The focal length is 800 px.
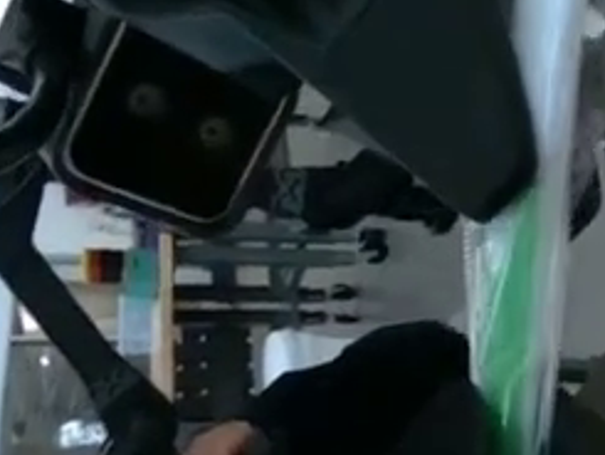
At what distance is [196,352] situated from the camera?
3.423 m

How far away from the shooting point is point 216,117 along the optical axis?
0.193m

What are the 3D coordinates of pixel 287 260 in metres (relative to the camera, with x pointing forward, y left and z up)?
(3.537, 0.050, -0.148)

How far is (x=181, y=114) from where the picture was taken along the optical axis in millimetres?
191

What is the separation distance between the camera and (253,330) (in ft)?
11.634

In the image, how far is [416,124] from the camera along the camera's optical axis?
10.6cm

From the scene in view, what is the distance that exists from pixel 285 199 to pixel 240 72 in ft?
1.903

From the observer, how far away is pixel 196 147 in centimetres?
19.3

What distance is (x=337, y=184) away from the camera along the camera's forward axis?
0.731 m

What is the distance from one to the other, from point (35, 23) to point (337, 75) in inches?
3.66

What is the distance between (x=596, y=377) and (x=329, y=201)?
374mm

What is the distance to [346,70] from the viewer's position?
0.377 feet

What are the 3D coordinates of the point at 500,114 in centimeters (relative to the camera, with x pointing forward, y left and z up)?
(9.8, -2.5, 1.4)

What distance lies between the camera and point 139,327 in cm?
324.1

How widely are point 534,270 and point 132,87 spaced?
118 mm

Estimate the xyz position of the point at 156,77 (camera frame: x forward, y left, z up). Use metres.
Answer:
(0.187, 0.031, 0.033)
